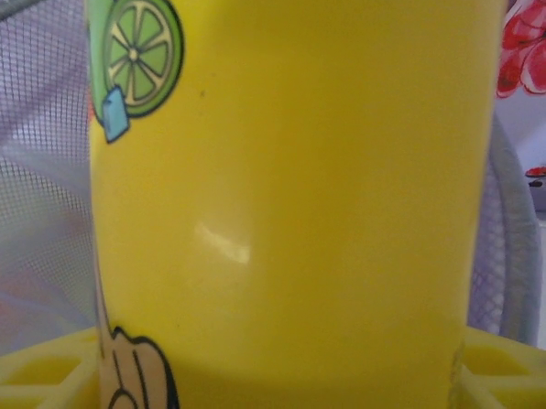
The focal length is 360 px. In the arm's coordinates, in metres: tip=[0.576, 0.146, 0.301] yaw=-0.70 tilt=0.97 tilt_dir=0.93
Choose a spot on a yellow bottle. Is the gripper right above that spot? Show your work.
Yellow bottle: pixel (289, 189)
Going straight down, the gripper lands at: (262, 329)
Error right in the image ≈ 0.009 m
Error up in the image ≈ 0.009 m
Image right, in the arm's axes = (cos(yaw), sin(yaw)) = (cos(-0.70), sin(-0.70)) = (0.765, -0.644)
Image up, in the arm's axes = (-sin(yaw), cos(yaw)) = (0.644, 0.765)
Move = error right × image right + error up × image up = 0.009 × (0.765, -0.644) + 0.009 × (0.644, 0.765) = (0.013, 0.001) m
New position = tip + move = (0.576, 0.146) + (0.013, 0.001) = (0.589, 0.147) m
Distance to move = √(0.013² + 0.001²) = 0.013 m
Lined up (within 0.02 m)? 0.013 < 0.02, so yes
